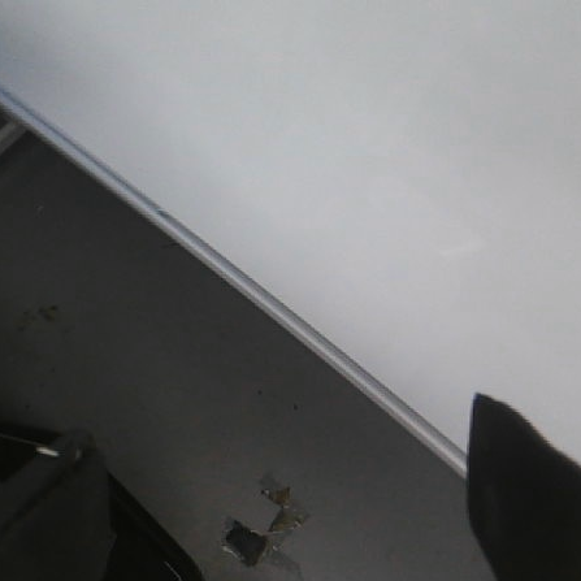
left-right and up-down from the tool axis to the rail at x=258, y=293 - left: 1 in, down: 4 in
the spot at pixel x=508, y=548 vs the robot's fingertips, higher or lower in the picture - lower
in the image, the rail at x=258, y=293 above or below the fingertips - above
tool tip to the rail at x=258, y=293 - 14 in
